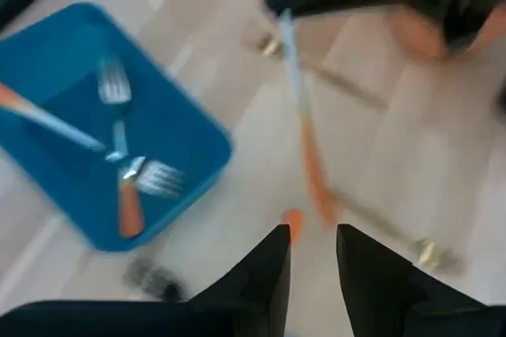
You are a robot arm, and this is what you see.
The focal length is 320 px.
Query: Vertically, in the tool's frame, how far is it from the tool tip's line to the blue tray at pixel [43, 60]?
A) 6 cm down
B) 6 cm up
Result: B
Query: Would the gripper still be short of the blue tray after advancing 13 cm in the direction it points?
A) Yes
B) No
Result: A
Query: Which way is the blue tray, left or right of the gripper jaws?
A) right
B) left
Result: B
